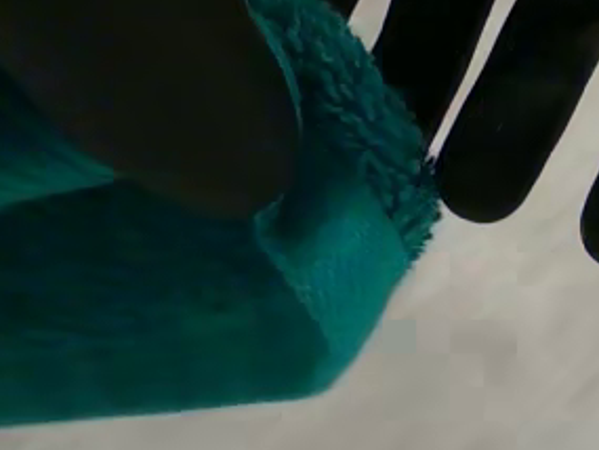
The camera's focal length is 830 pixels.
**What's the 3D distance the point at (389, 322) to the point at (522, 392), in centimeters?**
10.2

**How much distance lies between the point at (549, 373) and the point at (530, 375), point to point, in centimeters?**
1.4

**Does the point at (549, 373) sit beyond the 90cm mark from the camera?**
Nope.

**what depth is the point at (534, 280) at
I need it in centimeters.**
58.0

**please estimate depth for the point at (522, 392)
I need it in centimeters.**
55.4

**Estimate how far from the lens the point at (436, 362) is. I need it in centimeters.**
55.7

